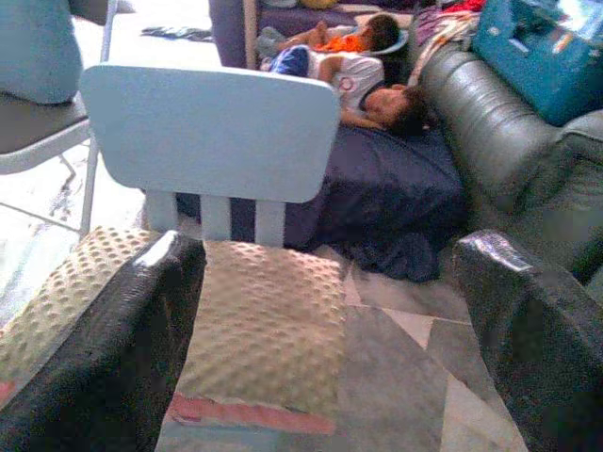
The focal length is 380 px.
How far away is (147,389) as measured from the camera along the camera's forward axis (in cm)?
6.9

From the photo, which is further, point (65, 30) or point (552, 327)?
point (65, 30)

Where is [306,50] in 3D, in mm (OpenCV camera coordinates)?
(14, -574, 1280)

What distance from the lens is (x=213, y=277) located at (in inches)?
21.30

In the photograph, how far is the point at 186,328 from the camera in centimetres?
8.9

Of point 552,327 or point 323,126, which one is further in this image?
point 323,126

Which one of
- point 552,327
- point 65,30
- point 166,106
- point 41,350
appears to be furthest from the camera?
point 65,30

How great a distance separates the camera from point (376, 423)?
2.678 ft

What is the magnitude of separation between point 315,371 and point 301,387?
25 mm

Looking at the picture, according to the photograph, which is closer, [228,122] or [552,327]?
[552,327]

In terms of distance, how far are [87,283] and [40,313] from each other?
61mm

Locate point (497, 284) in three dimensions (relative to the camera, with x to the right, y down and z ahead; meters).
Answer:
(0.042, 0.014, 0.084)

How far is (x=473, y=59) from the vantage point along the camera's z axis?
1217 mm

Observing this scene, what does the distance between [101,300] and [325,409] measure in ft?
1.452

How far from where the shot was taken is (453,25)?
1.368 m

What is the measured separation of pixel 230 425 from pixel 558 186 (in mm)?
794

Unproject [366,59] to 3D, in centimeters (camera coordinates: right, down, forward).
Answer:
(20.3, -52.0, 122.9)

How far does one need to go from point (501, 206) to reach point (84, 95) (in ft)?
2.988

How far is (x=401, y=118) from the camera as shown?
3.888ft

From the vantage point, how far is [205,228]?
64.6cm

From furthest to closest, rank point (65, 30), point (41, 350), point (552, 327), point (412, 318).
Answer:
point (412, 318)
point (65, 30)
point (41, 350)
point (552, 327)

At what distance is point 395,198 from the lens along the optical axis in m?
1.049
